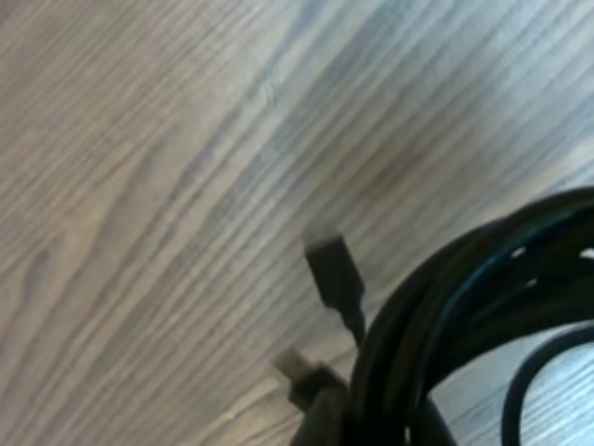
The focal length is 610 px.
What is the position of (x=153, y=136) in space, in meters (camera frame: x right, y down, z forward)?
(-0.064, -0.039, 0.288)

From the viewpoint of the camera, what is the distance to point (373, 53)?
257mm

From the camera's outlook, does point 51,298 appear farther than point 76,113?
Yes

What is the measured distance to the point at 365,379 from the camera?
87 millimetres

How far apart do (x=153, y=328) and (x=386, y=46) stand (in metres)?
0.175

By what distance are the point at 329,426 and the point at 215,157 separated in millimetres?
216

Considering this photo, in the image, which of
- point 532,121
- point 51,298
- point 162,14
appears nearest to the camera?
point 532,121

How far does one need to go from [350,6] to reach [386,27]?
1.7 centimetres

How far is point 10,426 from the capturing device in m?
0.346

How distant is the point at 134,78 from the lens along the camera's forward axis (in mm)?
283

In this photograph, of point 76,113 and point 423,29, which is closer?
point 423,29

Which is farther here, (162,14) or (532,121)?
(162,14)

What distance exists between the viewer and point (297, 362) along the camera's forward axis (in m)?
0.302

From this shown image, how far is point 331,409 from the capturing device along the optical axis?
8.5cm

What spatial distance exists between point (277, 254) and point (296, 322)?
0.113 feet

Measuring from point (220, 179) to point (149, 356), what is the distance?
99 millimetres

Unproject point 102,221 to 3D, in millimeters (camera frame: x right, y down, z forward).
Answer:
(-90, -1, 304)

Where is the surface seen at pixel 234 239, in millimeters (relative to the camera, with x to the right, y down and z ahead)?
(-28, 8, 292)

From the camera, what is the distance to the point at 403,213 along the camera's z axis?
27.1 centimetres

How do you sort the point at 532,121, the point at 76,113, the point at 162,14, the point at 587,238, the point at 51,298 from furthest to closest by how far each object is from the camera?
the point at 51,298 > the point at 76,113 > the point at 162,14 > the point at 532,121 > the point at 587,238

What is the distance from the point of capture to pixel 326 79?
0.867ft

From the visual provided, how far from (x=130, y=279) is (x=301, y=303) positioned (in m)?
0.084

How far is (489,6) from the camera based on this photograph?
0.792ft
